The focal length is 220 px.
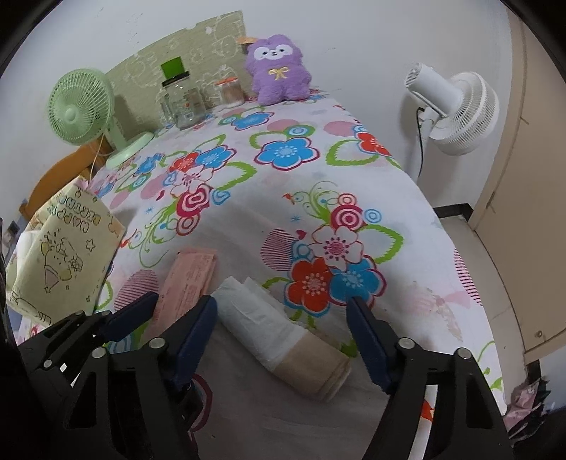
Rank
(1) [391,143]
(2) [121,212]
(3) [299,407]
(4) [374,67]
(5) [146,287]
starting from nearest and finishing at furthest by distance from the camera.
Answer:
1. (3) [299,407]
2. (5) [146,287]
3. (2) [121,212]
4. (4) [374,67]
5. (1) [391,143]

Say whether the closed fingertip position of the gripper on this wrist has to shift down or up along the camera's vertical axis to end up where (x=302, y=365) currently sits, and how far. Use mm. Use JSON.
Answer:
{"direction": "down", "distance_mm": 28}

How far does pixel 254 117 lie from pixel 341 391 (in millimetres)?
437

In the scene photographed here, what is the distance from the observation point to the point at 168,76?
13.36 inches

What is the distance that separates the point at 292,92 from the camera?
0.396 meters

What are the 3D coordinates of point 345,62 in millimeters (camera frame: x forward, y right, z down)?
(440, 181, -510)

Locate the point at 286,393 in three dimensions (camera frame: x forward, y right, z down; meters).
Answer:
(0.101, 0.003, 0.085)

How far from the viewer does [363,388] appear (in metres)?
0.094

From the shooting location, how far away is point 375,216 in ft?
0.550

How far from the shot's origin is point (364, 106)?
55.0 cm

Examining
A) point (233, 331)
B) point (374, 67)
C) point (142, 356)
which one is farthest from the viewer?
point (374, 67)

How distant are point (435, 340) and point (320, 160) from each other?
0.207m

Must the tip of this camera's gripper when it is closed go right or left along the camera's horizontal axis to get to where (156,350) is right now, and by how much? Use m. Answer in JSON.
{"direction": "left", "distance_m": 0.049}

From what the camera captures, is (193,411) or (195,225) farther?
(195,225)

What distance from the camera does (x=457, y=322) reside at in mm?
100

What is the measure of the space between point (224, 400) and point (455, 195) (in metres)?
1.275

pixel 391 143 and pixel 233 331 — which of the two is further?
pixel 391 143

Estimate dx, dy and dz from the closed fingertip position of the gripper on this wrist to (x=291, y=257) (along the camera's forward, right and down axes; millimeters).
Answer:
(29, 6, -25)

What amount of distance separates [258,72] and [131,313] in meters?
0.509

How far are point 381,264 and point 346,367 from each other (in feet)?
0.246

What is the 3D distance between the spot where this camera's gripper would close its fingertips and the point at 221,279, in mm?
55

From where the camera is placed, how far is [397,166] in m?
0.205

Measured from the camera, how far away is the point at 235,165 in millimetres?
258

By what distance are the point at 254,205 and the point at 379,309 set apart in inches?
5.54

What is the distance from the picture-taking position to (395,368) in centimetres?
6.1

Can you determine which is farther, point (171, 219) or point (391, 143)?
point (391, 143)

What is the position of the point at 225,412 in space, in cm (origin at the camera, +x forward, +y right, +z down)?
(9.7, -3.3, 10.0)
